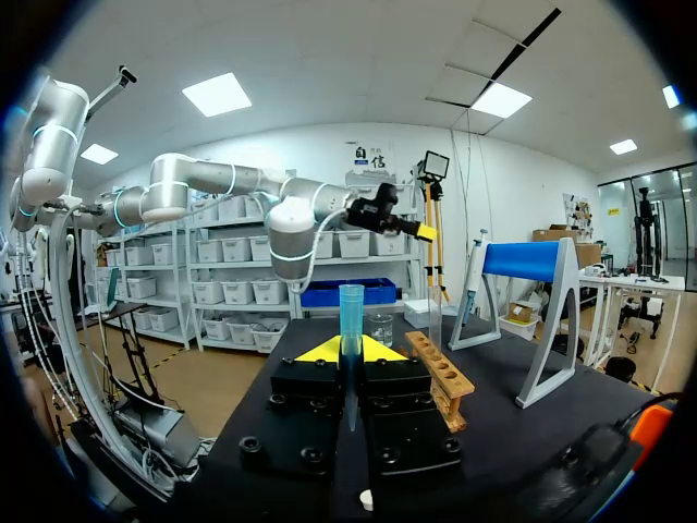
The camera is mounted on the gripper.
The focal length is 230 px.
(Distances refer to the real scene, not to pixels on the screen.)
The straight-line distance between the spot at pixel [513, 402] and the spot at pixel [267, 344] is 2008 mm.
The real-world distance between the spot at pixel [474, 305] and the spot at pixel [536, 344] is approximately 2508 mm.
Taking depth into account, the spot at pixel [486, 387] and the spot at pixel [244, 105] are 2781 mm apart.
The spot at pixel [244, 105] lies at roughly 1863 mm from the camera.
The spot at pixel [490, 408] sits 264 mm from the camera.
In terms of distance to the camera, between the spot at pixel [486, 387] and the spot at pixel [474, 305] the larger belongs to the spot at pixel [474, 305].
